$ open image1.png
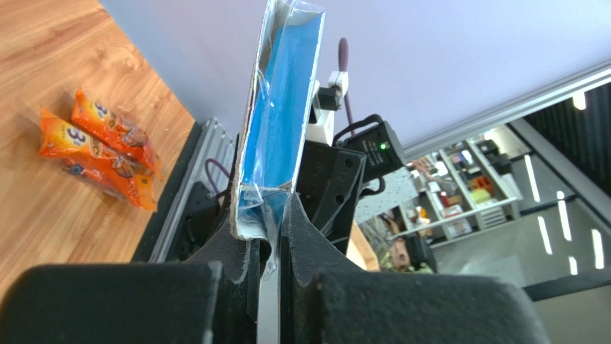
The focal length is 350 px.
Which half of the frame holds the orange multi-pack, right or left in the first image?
left
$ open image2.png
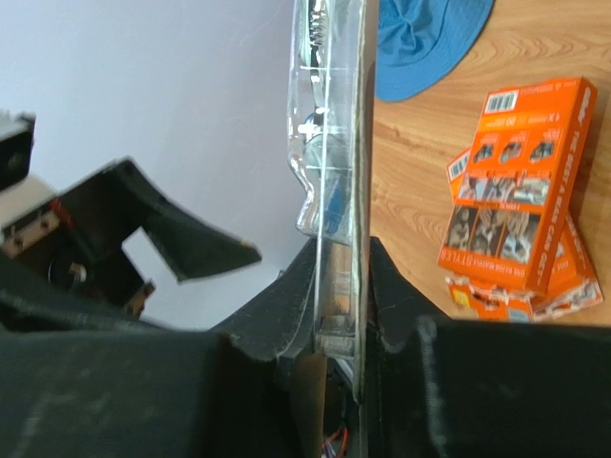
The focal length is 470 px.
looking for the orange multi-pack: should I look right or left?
right
